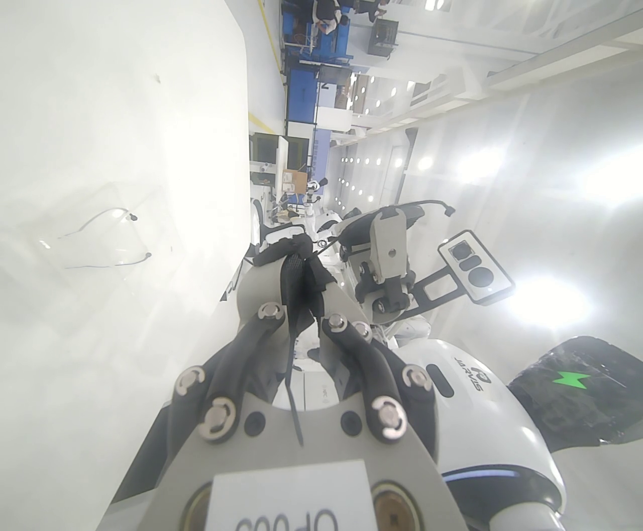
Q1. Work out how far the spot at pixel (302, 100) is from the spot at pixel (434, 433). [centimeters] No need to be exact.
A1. 644

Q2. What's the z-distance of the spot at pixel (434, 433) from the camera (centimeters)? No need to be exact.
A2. 6

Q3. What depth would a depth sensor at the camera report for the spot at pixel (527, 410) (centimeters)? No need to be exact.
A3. 46

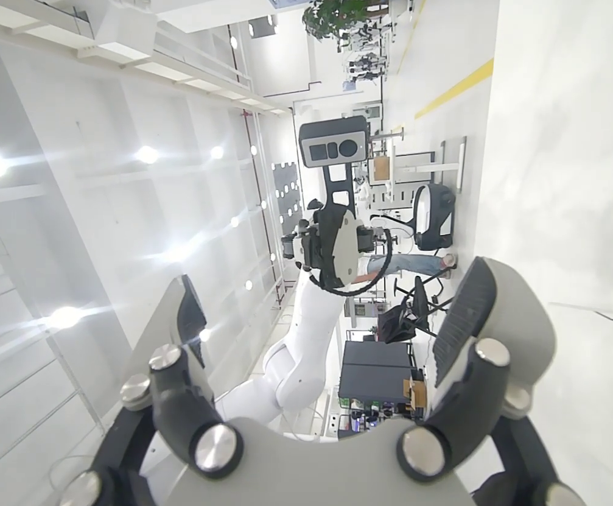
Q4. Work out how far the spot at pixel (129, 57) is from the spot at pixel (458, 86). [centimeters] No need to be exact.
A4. 461

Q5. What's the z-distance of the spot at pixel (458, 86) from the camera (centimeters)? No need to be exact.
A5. 243

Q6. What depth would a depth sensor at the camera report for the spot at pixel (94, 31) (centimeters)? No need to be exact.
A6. 389

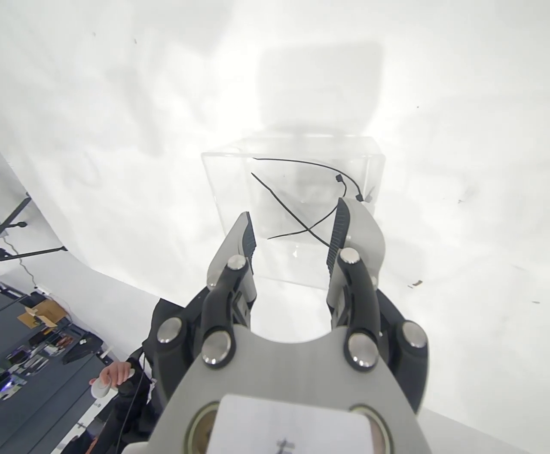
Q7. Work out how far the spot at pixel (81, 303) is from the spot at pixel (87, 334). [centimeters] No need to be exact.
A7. 113

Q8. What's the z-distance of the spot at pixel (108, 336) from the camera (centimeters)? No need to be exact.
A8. 308

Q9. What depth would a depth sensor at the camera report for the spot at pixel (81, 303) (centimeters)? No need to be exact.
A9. 268

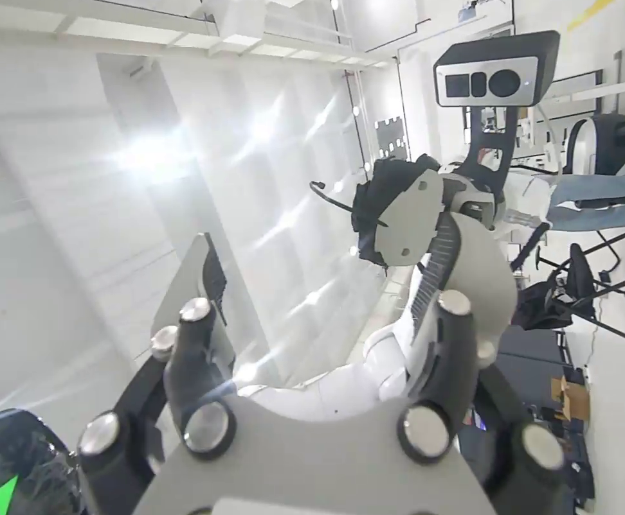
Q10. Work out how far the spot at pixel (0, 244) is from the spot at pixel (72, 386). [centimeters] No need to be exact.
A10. 191

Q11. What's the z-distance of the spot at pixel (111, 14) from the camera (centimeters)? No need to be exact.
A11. 337

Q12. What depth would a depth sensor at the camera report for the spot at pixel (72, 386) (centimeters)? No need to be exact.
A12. 389

